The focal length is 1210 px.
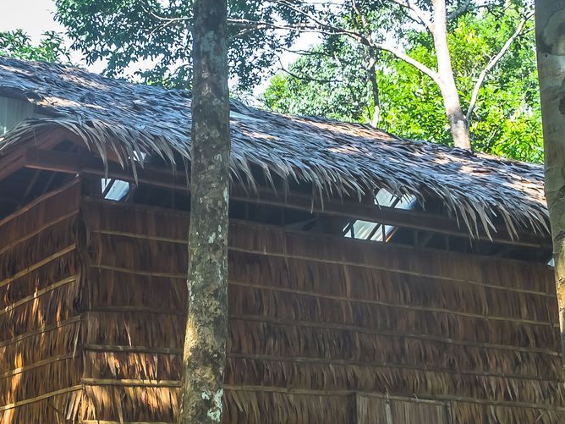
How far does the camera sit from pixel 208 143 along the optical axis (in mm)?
5324

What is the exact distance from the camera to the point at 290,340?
6738mm

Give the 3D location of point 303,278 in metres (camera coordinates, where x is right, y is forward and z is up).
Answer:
(0.11, 6.92, -0.38)

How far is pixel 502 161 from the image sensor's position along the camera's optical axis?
377 inches

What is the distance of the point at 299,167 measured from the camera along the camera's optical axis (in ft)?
20.7

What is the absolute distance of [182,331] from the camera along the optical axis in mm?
6362

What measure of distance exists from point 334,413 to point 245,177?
1.54 meters

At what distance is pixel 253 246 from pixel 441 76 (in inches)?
403

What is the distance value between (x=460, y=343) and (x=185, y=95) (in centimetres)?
276

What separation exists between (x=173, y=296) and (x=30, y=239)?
911 millimetres

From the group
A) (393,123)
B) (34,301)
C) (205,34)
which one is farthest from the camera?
(393,123)

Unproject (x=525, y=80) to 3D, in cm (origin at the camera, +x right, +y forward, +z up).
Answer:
(437, 2228, 236)

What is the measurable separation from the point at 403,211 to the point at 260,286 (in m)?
0.97

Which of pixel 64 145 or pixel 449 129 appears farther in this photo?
pixel 449 129

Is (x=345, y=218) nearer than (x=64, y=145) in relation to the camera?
No

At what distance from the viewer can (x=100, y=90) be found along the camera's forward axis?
7.60 m

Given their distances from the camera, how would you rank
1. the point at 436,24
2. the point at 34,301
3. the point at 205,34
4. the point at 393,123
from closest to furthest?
1. the point at 205,34
2. the point at 34,301
3. the point at 436,24
4. the point at 393,123

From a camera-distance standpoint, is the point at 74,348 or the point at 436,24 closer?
the point at 74,348

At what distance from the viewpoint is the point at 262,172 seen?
20.5 feet

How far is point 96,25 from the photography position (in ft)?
61.9

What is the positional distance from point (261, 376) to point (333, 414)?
20.4 inches

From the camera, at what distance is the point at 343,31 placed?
15.9m

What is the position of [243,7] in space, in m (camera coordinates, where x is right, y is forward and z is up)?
(-0.61, 18.51, 3.12)
